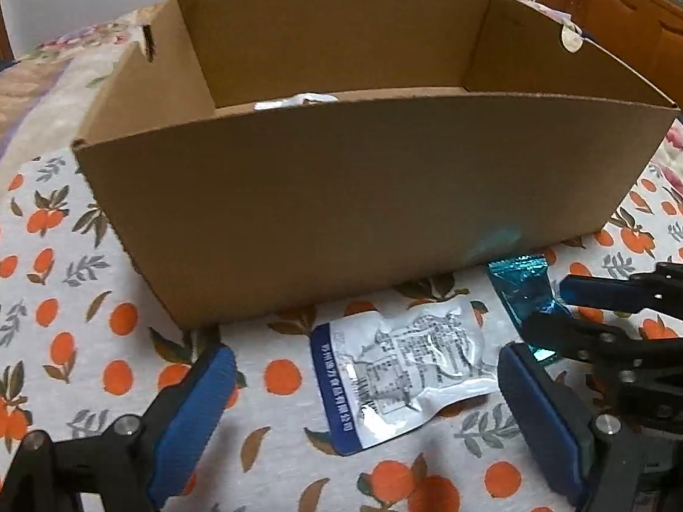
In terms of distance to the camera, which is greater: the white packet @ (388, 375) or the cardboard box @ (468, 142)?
the white packet
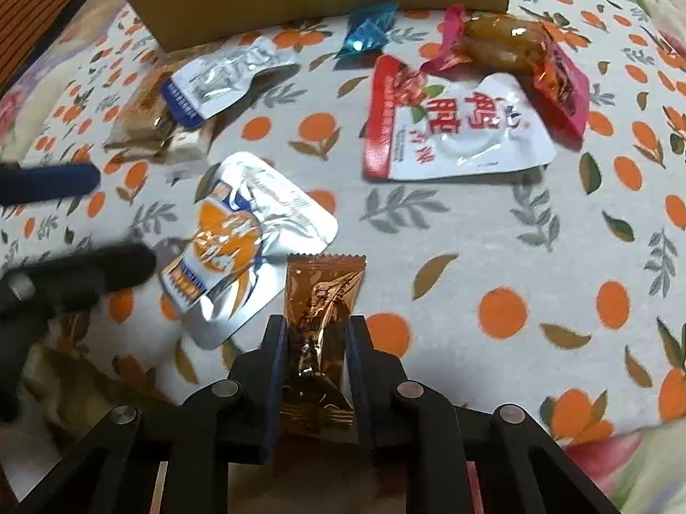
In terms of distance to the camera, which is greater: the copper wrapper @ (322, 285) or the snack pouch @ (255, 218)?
the snack pouch
